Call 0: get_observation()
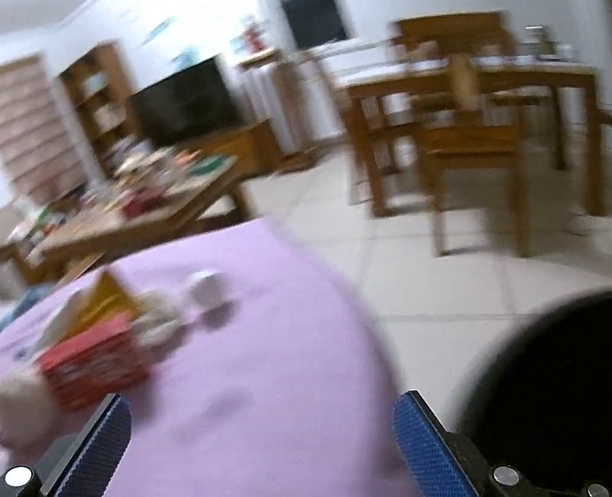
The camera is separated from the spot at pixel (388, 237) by 1.88 m.
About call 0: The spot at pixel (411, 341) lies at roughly 1.23 m from the camera.
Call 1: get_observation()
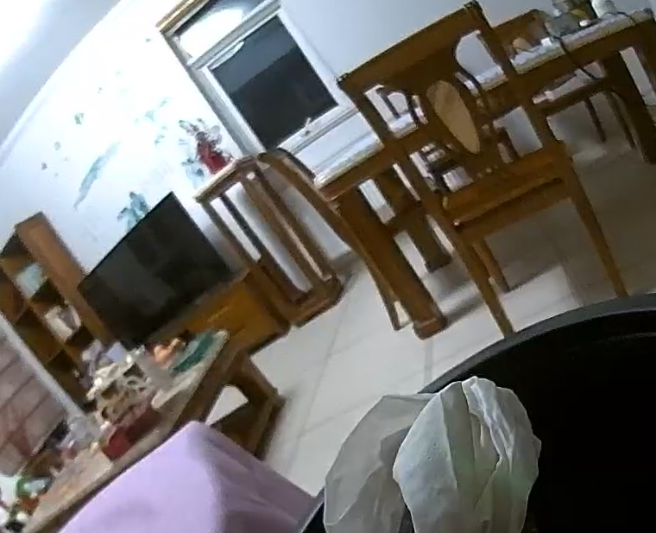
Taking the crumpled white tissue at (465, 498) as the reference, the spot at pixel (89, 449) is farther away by 2.31 m.
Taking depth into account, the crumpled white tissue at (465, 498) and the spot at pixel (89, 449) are 2.75 m apart.
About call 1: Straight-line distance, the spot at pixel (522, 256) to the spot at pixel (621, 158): 0.99 m.
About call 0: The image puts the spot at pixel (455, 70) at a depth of 1.20 m.
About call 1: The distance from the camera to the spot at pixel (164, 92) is 3.67 m.
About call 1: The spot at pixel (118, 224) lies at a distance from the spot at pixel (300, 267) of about 1.63 m.
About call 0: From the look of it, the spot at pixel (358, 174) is 2.54 m from the camera.
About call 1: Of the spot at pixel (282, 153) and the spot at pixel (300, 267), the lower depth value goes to the spot at pixel (282, 153).
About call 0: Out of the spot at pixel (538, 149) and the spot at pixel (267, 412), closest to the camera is the spot at pixel (267, 412).
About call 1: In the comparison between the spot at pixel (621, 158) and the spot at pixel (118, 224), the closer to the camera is the spot at pixel (621, 158).
